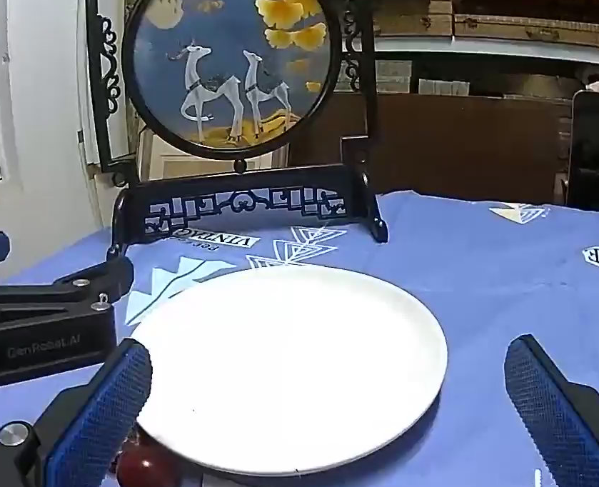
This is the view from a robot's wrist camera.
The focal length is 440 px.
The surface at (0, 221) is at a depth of 47in.
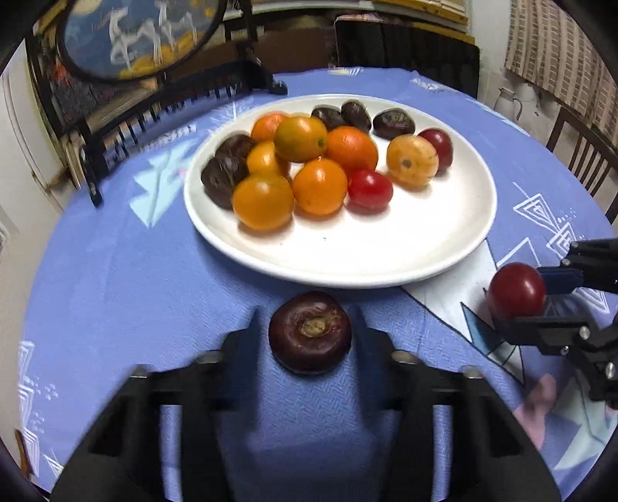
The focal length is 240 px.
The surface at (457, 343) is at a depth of 4in.
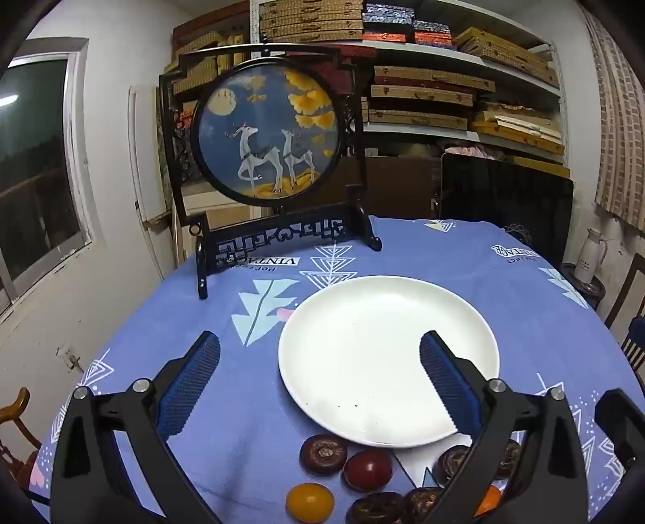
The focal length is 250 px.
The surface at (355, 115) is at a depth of 18in.
